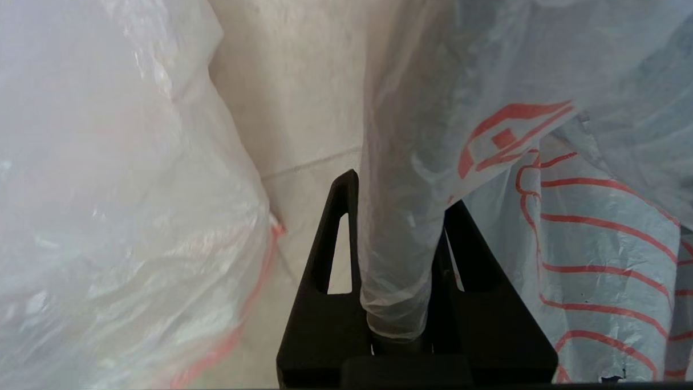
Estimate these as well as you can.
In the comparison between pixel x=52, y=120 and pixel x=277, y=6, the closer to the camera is pixel x=52, y=120.
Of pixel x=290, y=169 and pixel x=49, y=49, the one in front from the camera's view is pixel x=49, y=49.
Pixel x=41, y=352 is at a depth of 0.276 m.
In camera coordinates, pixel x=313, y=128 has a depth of 0.358 m.
